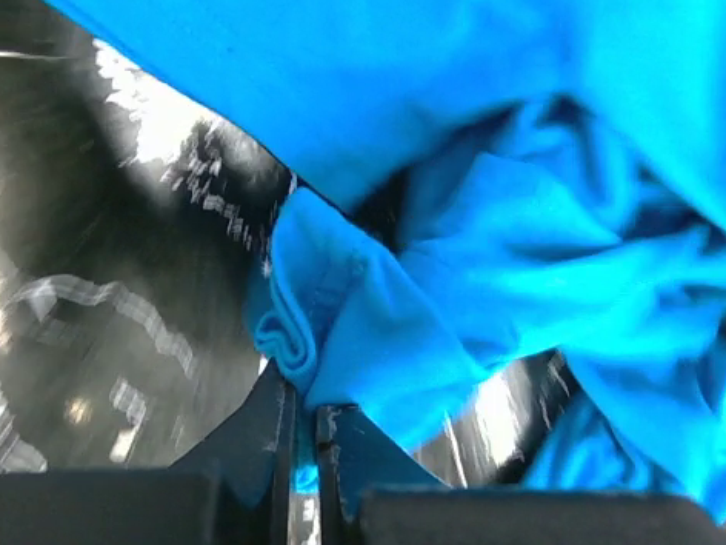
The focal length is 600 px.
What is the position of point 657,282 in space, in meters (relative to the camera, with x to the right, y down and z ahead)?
(0.108, 0.004, 0.228)

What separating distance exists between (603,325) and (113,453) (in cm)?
18.0

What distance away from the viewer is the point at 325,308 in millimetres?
146

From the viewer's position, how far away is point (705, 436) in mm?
258

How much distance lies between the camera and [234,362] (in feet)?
0.660

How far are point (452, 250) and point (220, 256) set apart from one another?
0.071 meters

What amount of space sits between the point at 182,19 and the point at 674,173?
0.160 meters

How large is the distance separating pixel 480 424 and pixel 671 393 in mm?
81

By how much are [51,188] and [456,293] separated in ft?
0.384

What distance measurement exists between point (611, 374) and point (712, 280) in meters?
0.053

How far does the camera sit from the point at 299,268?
146 mm

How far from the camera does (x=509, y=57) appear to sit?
185 millimetres

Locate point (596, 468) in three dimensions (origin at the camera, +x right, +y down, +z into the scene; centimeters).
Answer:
(10.7, 9.1, 28.0)

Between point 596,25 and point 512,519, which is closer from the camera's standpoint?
point 512,519

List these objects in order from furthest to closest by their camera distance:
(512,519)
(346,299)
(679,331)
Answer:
(679,331)
(346,299)
(512,519)

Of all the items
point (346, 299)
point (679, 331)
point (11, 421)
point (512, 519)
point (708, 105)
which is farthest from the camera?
point (679, 331)

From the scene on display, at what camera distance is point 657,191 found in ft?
0.687

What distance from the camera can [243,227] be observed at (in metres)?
0.186

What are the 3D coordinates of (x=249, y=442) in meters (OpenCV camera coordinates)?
(-0.017, 0.026, 0.090)

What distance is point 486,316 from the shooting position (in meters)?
0.183

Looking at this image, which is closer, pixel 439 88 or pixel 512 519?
pixel 512 519

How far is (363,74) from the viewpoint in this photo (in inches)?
7.05
